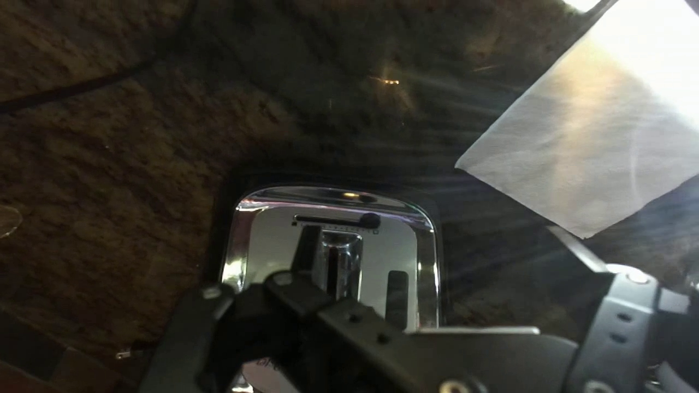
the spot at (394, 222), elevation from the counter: 5.3 cm
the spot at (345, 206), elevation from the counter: 4.5 cm
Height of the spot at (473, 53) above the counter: 0.0 cm
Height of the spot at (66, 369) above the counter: 2.4 cm
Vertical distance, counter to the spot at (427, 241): 6.4 cm
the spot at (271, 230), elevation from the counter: 6.5 cm
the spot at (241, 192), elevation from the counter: 4.1 cm
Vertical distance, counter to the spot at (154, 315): 0.0 cm
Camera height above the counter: 23.0 cm
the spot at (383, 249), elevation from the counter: 7.2 cm
